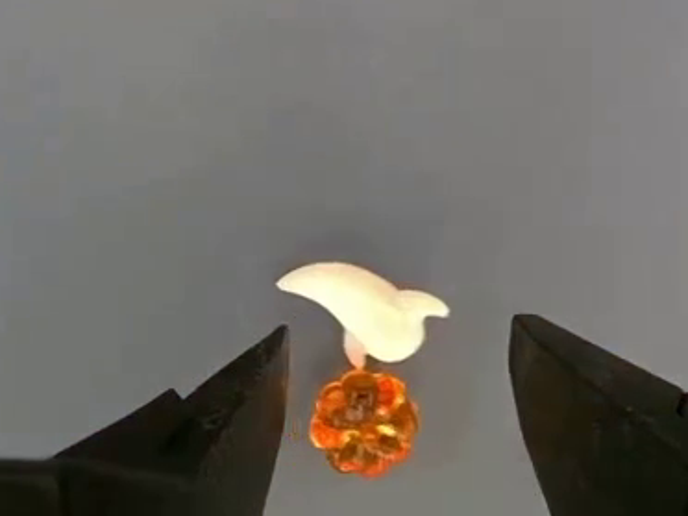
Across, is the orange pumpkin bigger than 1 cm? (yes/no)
Yes.
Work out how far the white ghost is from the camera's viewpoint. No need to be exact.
12 cm.
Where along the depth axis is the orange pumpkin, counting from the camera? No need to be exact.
13 cm.
